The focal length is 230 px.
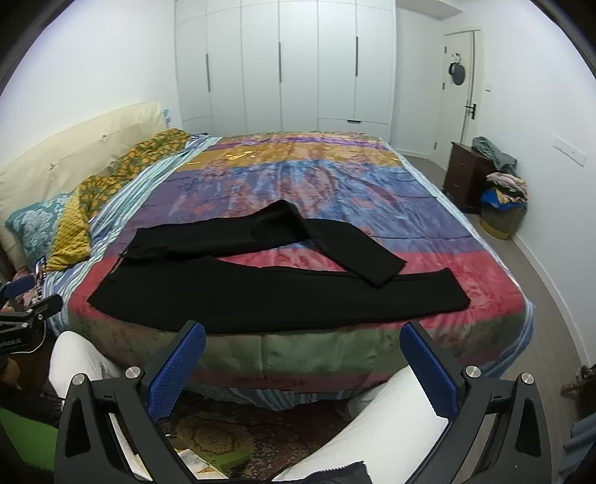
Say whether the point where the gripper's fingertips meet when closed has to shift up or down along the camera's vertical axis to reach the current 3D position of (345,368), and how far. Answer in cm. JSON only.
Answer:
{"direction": "down", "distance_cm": 19.4}

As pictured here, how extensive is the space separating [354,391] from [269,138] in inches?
50.19

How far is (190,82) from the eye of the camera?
1.61 m

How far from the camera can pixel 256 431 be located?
589 mm

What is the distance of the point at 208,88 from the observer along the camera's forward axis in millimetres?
1691

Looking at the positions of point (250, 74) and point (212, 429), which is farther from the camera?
point (250, 74)

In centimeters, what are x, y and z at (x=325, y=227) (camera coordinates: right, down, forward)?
(6.0, -7.2, 59.3)

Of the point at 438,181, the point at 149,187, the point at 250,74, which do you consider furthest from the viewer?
the point at 438,181

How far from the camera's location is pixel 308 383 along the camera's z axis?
0.44 meters

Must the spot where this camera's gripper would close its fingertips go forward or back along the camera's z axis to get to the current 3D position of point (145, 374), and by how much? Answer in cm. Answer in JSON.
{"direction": "back", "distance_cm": 5.9}

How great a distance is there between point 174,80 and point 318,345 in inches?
98.32

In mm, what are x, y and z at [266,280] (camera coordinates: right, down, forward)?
(-67, 50, 438)

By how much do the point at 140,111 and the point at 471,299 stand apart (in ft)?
6.55

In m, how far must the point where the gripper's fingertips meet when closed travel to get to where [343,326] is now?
0.30

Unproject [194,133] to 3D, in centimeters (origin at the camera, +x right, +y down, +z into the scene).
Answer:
(-116.9, -132.1, 204.8)

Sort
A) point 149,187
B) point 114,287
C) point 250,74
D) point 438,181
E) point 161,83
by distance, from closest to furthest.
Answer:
1. point 114,287
2. point 149,187
3. point 161,83
4. point 250,74
5. point 438,181

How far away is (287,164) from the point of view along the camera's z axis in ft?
2.94

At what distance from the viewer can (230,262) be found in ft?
1.59

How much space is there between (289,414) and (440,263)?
0.66 meters

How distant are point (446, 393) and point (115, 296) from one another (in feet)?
1.86

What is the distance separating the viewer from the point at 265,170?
84.5cm

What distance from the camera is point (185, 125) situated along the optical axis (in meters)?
1.96

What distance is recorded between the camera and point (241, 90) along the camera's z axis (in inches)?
69.29

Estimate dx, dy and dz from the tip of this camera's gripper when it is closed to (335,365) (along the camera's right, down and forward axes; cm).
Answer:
(6.6, 18.2, 28.7)

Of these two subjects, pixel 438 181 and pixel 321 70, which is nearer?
pixel 321 70

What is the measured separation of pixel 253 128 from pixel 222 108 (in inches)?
15.79

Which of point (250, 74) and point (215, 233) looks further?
point (250, 74)
